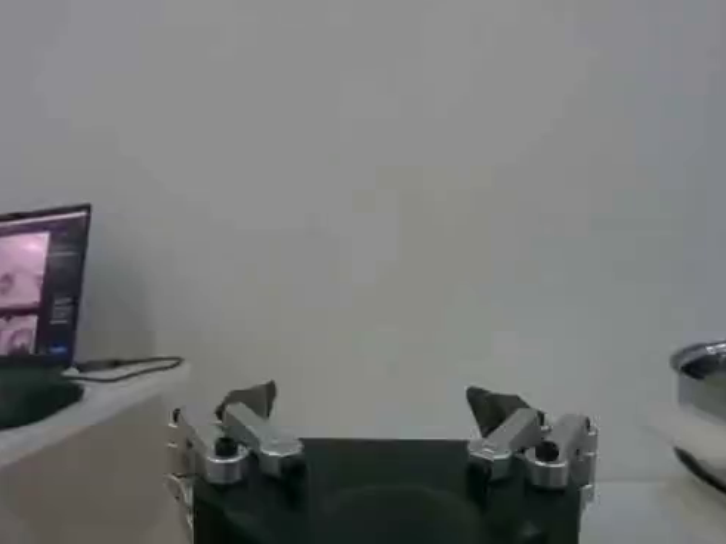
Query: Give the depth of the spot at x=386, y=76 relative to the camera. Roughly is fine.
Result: Roughly 73 centimeters
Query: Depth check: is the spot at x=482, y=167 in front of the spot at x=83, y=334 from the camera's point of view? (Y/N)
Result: Y
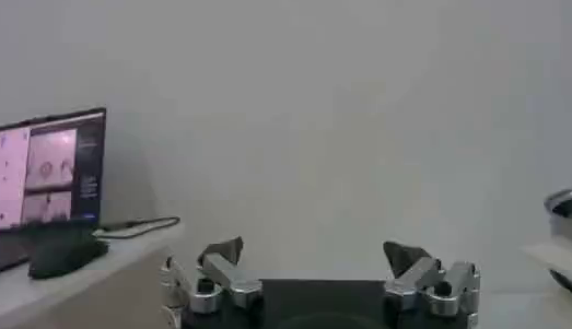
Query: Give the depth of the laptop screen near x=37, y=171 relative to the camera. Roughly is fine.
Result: Roughly 78 centimeters
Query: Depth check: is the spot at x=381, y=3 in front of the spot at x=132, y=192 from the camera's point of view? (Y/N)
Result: Y
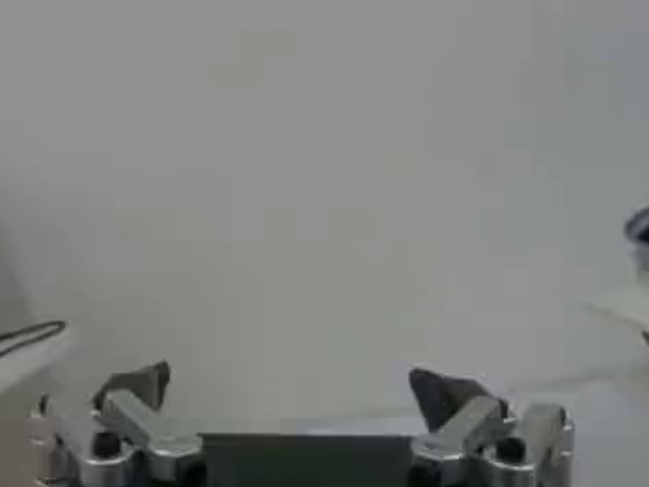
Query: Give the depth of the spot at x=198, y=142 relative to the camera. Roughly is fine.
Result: Roughly 76 centimeters
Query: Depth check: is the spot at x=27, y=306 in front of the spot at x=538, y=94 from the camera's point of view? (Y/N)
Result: N
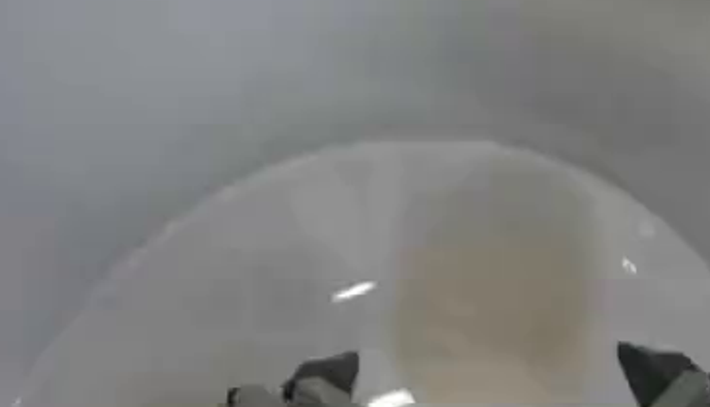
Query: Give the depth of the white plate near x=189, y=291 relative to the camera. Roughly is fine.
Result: Roughly 24 centimeters
